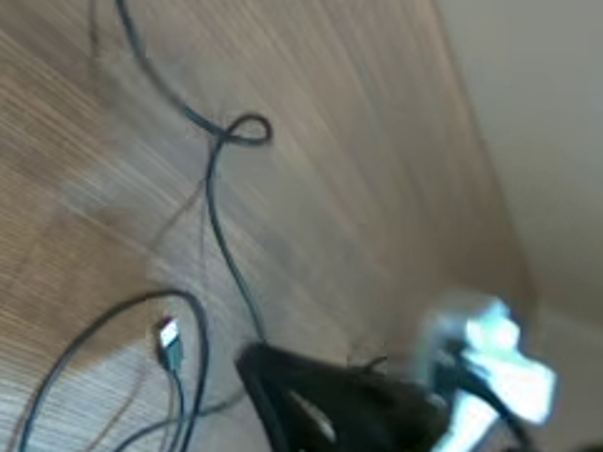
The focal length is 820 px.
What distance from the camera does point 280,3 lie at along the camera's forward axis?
1.457 feet

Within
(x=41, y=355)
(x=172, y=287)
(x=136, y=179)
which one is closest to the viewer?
(x=41, y=355)

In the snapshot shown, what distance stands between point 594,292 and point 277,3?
0.735 meters

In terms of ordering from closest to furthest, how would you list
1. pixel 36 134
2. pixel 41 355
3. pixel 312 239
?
pixel 36 134
pixel 41 355
pixel 312 239

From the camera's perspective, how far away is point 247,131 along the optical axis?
0.454 meters

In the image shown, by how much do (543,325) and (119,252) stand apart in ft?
3.031

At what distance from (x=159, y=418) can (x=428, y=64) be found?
1.111 feet

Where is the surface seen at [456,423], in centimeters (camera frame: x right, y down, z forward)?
(6.3, 8.5, 38.0)

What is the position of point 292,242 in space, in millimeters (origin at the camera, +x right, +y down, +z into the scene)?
(-8, 10, 537)

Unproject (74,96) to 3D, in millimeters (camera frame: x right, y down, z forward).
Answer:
(-94, -54, 328)

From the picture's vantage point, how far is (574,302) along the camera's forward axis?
113.0cm

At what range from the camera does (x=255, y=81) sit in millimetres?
444

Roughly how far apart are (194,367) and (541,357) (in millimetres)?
815

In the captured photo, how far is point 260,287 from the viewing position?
0.517 metres

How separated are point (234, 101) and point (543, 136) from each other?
396 millimetres

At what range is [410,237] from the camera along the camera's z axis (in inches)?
28.21

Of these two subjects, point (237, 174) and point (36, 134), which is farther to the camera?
point (237, 174)

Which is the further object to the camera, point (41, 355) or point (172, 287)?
point (172, 287)

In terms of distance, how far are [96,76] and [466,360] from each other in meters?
0.194

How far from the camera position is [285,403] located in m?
0.420

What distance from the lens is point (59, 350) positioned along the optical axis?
367mm

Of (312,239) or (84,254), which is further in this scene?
(312,239)

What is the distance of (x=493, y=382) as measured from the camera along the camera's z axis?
0.365 metres
